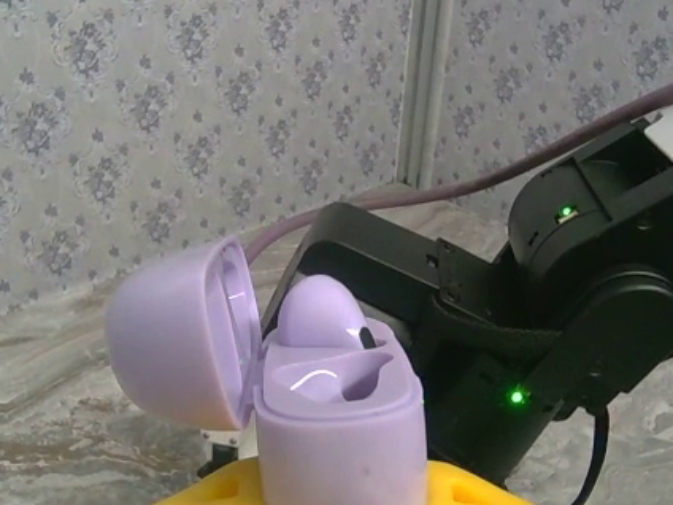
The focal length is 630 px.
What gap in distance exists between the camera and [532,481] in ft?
1.449

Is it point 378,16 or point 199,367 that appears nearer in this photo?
point 199,367

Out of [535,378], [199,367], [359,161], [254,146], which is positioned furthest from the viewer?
[359,161]

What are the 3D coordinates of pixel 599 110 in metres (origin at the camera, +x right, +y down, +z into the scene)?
(0.321, -0.174, 0.765)

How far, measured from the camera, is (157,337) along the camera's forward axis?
0.067 meters

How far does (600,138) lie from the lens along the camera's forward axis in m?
0.244

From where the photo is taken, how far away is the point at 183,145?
0.694m

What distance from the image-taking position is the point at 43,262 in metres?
0.625

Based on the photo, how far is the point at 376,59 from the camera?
0.863 m

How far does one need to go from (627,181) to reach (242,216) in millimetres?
617

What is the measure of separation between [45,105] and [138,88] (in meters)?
0.096

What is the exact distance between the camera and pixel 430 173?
0.981 m

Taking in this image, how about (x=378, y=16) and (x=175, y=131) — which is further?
(x=378, y=16)

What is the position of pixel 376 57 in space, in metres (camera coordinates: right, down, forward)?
(0.055, -0.266, 0.862)

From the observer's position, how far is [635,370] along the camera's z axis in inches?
8.02

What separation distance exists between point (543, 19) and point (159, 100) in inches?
18.92

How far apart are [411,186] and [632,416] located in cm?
54.7

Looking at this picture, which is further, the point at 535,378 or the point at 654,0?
the point at 654,0

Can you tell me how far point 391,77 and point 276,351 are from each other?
0.857 m

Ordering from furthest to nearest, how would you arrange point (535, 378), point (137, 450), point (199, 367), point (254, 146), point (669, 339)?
point (254, 146)
point (137, 450)
point (535, 378)
point (669, 339)
point (199, 367)

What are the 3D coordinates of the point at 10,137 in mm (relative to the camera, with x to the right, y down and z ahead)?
(-295, -104, 563)

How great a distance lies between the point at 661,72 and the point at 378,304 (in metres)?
0.627

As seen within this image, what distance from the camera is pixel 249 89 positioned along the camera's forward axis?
0.731 metres
